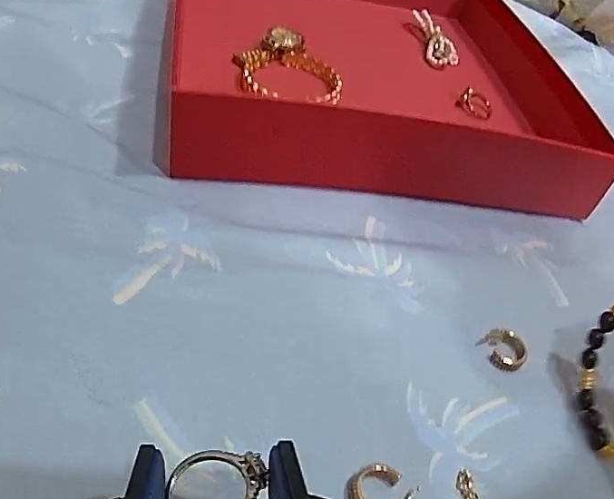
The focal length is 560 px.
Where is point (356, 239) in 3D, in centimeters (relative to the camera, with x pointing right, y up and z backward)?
(2.2, 0.4, -24.1)

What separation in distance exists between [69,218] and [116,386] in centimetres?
8.6

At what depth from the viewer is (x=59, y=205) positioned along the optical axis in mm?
218

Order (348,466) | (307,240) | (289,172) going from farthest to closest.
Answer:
(289,172), (307,240), (348,466)

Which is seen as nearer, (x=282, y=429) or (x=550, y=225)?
(x=282, y=429)

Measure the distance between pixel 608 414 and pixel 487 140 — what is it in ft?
0.432

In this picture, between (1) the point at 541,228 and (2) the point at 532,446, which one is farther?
(1) the point at 541,228

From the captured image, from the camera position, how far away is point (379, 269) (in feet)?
0.752

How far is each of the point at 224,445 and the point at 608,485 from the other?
0.141m

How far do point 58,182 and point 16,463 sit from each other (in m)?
0.136

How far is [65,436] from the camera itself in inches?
5.57

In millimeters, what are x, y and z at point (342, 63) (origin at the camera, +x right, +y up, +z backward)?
(26, 122, -353)

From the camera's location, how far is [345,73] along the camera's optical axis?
345 millimetres

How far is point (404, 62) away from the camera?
0.374 m

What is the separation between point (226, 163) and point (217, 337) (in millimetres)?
92

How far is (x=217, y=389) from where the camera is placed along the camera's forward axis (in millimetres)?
167

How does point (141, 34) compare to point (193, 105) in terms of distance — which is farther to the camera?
point (141, 34)

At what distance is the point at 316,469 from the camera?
154mm

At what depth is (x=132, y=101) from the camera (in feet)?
0.954

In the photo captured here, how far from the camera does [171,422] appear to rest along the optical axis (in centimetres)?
15.5

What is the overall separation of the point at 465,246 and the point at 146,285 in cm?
14.7

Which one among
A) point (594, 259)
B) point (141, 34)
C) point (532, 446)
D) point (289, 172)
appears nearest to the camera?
point (532, 446)

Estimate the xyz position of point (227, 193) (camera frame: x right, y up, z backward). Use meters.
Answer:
(-0.035, 0.025, -0.246)
